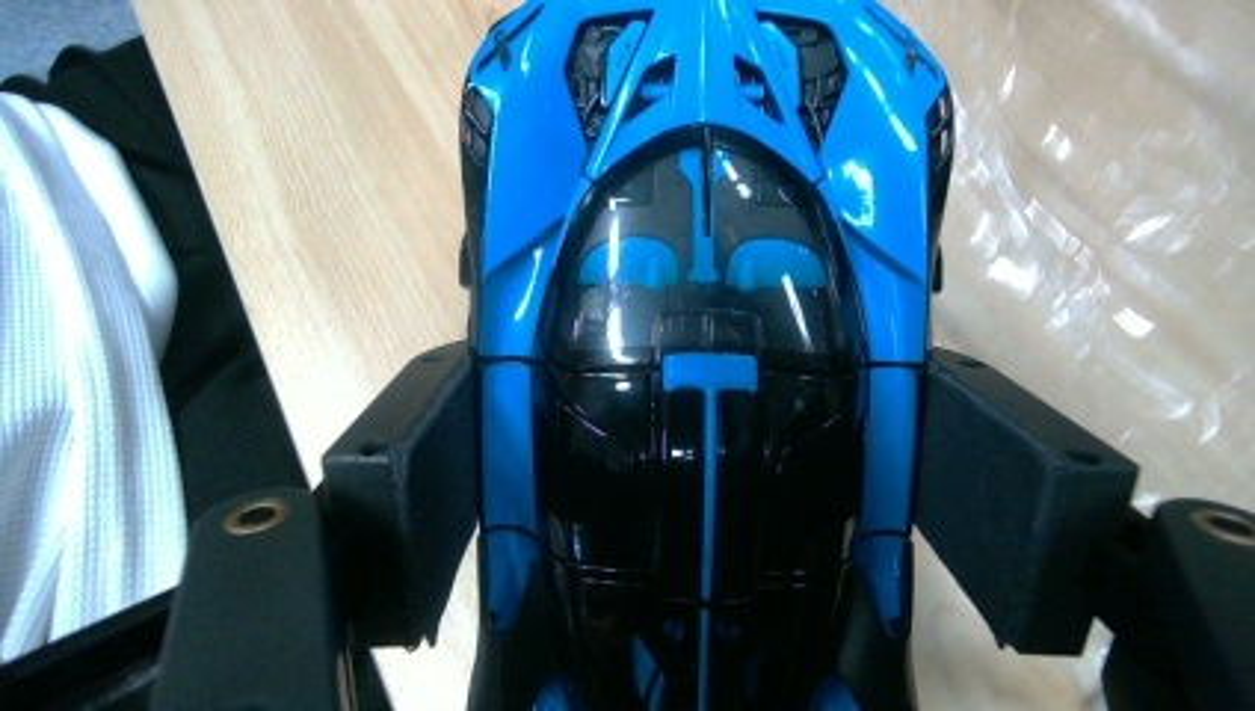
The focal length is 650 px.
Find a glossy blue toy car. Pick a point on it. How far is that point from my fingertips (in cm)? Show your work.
Where the fingertips would meet: pixel (677, 392), depth ≈ 11.2 cm
Glossy blue toy car: pixel (708, 140), depth ≈ 7.7 cm
Ahead = object depth - fingertip depth = 7.7 - 11.2 = -3.5 cm
Right of the fingertips ≈ 0.1 cm
Down from the fingertips ≈ -3.2 cm
Total distance = sqrt(ahead^2 + right^2 + down^2) = sqrt((-3.5)^2 + 0.1^2 + (-3.2)^2) = 4.7 cm
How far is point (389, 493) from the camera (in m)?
0.063
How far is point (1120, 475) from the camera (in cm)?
6.2
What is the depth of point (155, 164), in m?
0.278
